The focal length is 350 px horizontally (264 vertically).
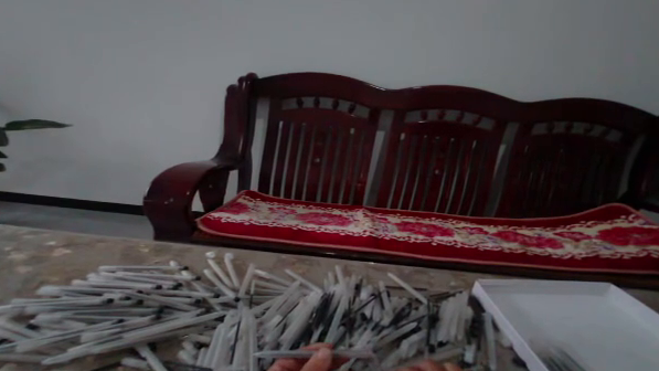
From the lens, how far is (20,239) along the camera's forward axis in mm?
648

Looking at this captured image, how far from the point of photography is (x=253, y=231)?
3.301 ft

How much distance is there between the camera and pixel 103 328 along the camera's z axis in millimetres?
407

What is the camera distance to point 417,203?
147.5 cm

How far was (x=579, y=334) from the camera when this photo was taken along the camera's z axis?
0.483 metres

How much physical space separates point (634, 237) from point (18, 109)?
2.504 metres

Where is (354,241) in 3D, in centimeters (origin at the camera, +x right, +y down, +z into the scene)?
(7.2, 21.8, 98.8)

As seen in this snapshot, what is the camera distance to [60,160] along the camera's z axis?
5.010 ft

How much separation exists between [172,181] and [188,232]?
0.631ft

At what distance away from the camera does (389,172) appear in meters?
1.453

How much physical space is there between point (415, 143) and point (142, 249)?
1.115m

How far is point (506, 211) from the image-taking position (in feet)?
4.781

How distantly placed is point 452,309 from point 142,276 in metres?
0.493

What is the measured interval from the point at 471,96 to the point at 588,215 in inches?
31.48

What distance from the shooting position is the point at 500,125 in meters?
1.407

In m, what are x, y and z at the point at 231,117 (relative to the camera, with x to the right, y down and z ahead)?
(-0.381, -0.347, 1.400)

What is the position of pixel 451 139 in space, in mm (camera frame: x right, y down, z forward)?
(495, -240, 1435)

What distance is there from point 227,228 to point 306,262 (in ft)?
1.460
